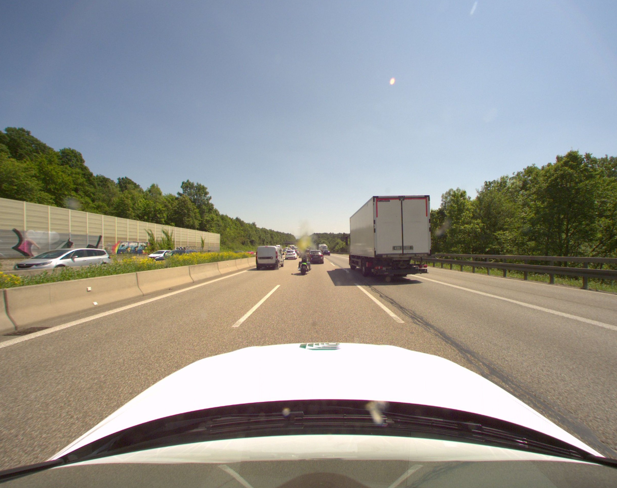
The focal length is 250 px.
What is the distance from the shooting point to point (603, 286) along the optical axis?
29.9ft

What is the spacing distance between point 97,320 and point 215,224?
73675 millimetres

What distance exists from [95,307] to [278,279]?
742 cm

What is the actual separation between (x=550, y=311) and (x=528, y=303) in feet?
3.20

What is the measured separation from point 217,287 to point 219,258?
683 centimetres

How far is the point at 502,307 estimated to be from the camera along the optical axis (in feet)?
19.9

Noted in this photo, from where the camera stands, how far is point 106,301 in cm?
722

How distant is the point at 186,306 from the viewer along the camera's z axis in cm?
694

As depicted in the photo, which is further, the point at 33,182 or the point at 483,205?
the point at 33,182

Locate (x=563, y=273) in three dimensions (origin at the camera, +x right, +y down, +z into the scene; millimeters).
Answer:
(10272, 1192, 9597)

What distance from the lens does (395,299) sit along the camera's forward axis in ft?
24.0

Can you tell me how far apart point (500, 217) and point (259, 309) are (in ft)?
95.5

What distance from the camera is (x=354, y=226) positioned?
16486mm

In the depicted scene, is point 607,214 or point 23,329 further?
point 607,214

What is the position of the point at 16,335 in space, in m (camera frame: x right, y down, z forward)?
(-5.47, 1.70, 4.80)

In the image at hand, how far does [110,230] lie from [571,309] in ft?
136

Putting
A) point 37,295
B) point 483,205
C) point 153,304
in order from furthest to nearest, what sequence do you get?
point 483,205
point 153,304
point 37,295

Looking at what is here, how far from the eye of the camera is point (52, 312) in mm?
5821

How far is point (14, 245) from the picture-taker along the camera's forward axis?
876 inches

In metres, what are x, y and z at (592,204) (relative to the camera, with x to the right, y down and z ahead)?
(20.94, -2.83, 17.55)

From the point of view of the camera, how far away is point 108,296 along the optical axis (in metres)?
7.38

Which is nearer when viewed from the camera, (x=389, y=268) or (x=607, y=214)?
(x=389, y=268)

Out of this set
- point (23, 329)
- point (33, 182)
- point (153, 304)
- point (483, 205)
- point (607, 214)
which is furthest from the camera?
point (33, 182)
